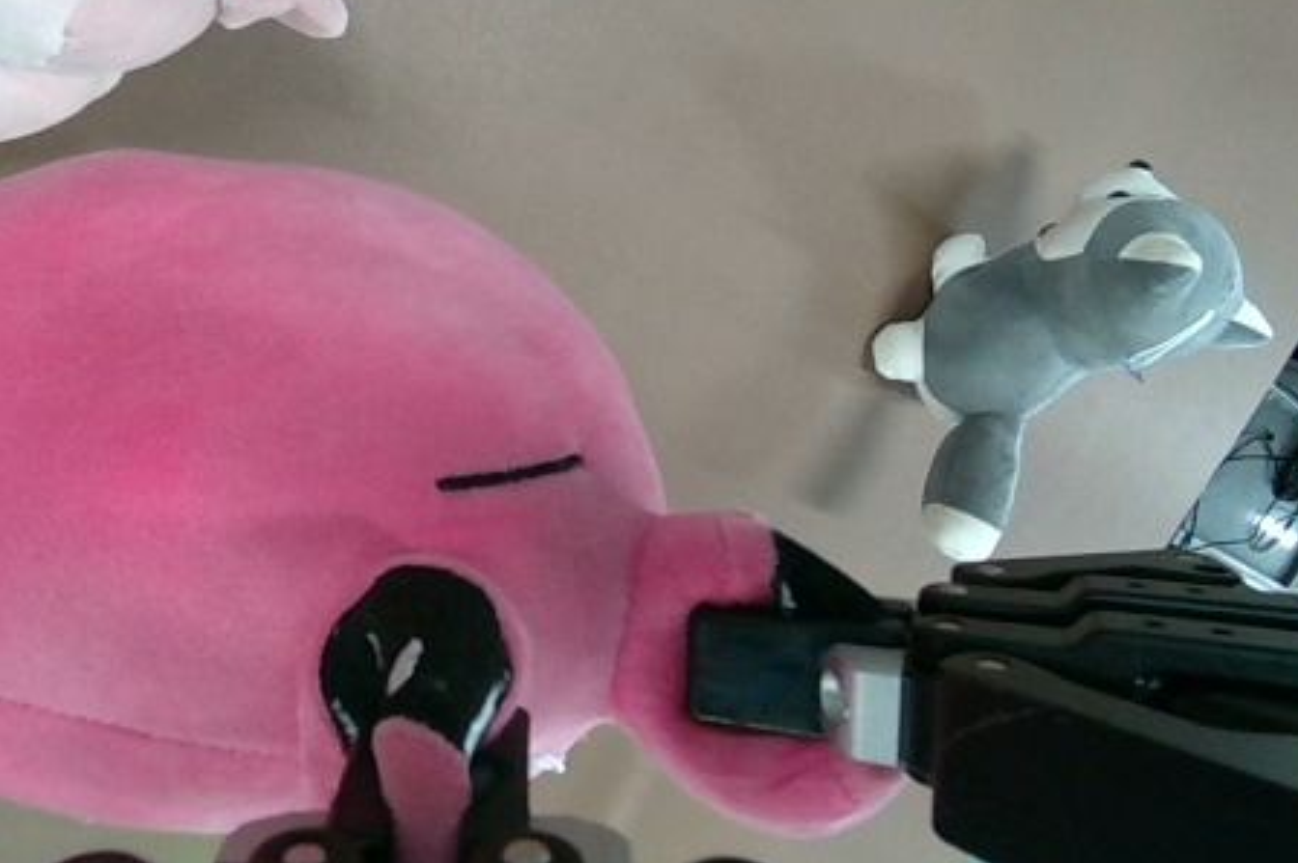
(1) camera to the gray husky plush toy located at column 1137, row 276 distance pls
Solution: 24.9 in
